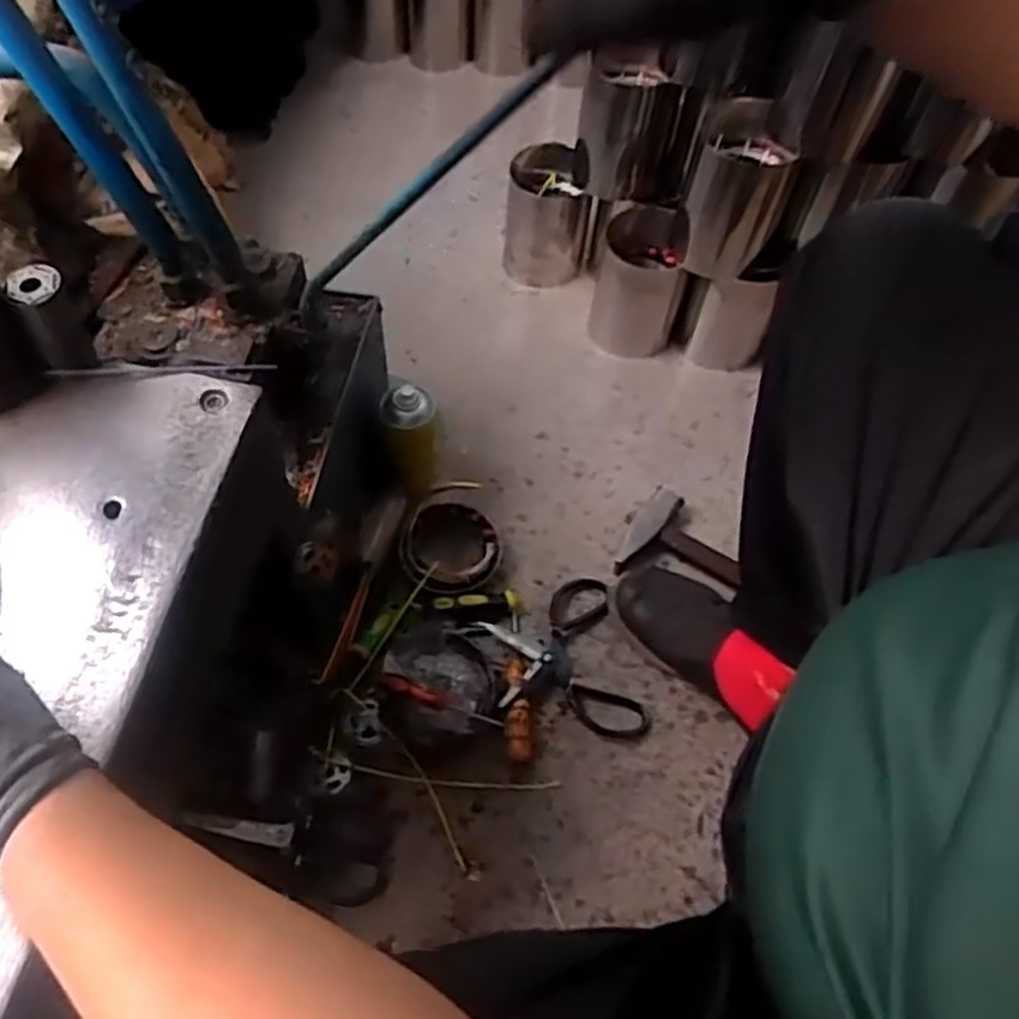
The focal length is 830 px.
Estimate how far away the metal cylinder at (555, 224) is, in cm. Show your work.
Opposite edges: (554, 142), (543, 288)
Actual size parallel to the image plane ≈ 21.9 cm
Size in pixels = √((554 − 543)² + (288 − 142)²) = 146 px
Depth = focal length × actual size ÷ size in pixels = 830 × 21.9 ÷ 146 = 124.5 cm
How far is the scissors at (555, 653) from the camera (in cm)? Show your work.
Opposite edges: (575, 578), (630, 740)
Actual size parallel to the image plane ≈ 19.0 cm
Size in pixels = √((630 − 575)² + (740 − 578)²) = 171 px
Depth = focal length × actual size ÷ size in pixels = 830 × 19.0 ÷ 171 = 92.2 cm
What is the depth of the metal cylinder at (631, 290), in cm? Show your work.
Opposite edges: (652, 204), (624, 357)
Actual size parallel to the image plane ≈ 21.2 cm
Size in pixels = √((652 − 624)² + (357 − 204)²) = 156 px
Depth = focal length × actual size ÷ size in pixels = 830 × 21.2 ÷ 156 = 112.8 cm
